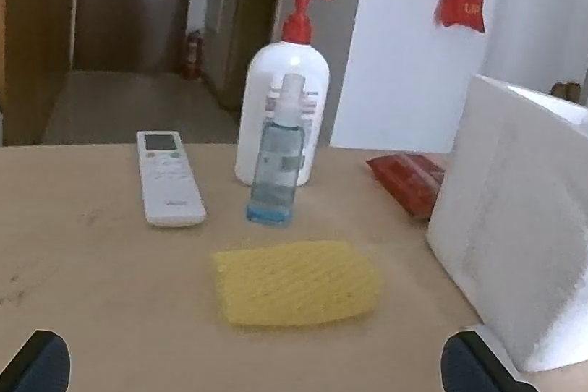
The real-world width of the small blue spray bottle at (279, 164) is close to 3.7 cm.
The white remote at (168, 177) has a depth from the camera of 39.9 cm.
Out of the red packet at (406, 175) and the table at (34, 279), closest to the camera is the table.
Taking depth into account, the white foam box at (565, 226) and the small blue spray bottle at (279, 164) are 22.5 cm apart.
Between the white foam box at (565, 226) and the small blue spray bottle at (279, 164), the nearer to the camera turns out to be the white foam box.
